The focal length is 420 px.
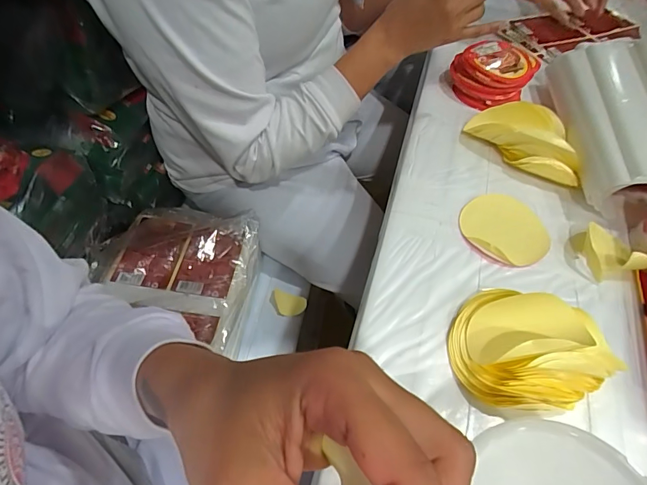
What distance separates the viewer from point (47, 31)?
1.708 ft

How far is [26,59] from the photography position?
54.8 cm

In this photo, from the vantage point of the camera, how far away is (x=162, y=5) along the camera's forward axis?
39.2 centimetres

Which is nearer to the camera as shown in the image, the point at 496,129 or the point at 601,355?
the point at 601,355

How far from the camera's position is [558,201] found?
501mm

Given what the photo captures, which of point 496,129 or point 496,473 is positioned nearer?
point 496,473

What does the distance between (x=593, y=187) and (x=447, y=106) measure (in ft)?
0.735

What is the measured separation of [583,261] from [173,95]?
472 millimetres

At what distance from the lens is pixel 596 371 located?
12.62 inches

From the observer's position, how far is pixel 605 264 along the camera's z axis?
0.440 metres

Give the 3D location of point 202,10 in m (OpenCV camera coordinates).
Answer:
(-0.117, -0.224, 0.404)

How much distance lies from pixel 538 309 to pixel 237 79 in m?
0.378

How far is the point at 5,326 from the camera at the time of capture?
10.03 inches

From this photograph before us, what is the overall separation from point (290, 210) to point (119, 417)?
43.7cm

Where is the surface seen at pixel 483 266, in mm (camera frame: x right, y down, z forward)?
(165, 25, 429)

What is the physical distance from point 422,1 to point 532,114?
0.202 metres

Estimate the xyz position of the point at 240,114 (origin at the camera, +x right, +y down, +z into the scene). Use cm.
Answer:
(-9.5, -14.6, 47.9)

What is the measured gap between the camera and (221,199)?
669 mm

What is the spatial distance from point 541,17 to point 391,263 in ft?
2.286

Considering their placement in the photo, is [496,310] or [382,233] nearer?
[496,310]

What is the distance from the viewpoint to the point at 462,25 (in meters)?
0.468

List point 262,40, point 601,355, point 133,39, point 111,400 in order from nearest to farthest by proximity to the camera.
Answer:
point 111,400, point 601,355, point 133,39, point 262,40

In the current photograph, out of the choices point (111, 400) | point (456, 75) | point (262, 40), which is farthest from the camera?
point (456, 75)
